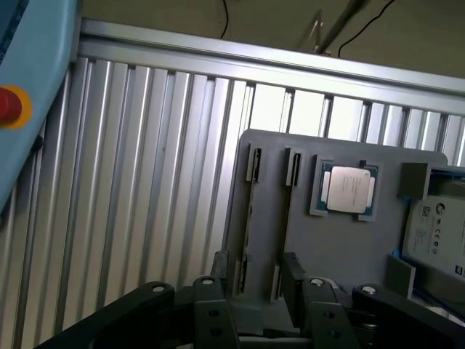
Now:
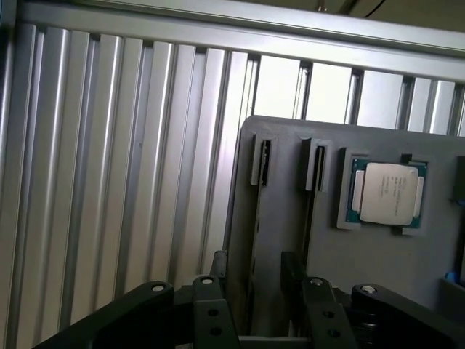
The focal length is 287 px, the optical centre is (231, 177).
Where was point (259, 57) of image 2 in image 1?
[255, 84]
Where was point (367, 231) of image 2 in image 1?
[332, 217]
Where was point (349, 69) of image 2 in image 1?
[323, 95]
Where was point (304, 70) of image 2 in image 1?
[289, 95]
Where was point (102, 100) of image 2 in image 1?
[136, 115]
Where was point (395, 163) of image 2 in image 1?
[353, 167]
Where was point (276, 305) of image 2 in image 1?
[264, 272]
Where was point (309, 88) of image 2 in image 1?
[292, 108]
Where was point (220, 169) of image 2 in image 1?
[223, 170]
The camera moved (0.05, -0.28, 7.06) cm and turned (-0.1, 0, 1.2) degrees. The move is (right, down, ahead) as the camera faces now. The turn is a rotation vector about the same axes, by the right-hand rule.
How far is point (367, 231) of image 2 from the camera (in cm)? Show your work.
In image 1: (332, 217)
Lens distortion: small
Without the rotation = (332, 217) rotated by (0.1, 0, -1.2) degrees = (333, 214)
Parallax in x = 333 - 367 = -34 px
Pixels from centre = 333 - 231 = 102 px
Depth = (focal length × move right - pixels from centre × move ahead) / parallax = (287 × 0.05 - 102 × 7.06) / (-34) = (14.35 - 720.12) / (-34) = -705.77 / (-34) = 20.8 cm
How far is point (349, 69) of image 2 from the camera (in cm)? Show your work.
In image 1: (323, 95)
Lens distortion: small
Without the rotation = (323, 95) rotated by (0.1, 0, -1.2) degrees = (321, 93)
Parallax in x = 321 - 349 = -28 px
Pixels from centre = 321 - 231 = 90 px
Depth = (focal length × move right - pixels from centre × move ahead) / parallax = (287 × 0.05 - 90 × 7.06) / (-28) = (14.35 - 635.4) / (-28) = -621.05 / (-28) = 22.2 cm
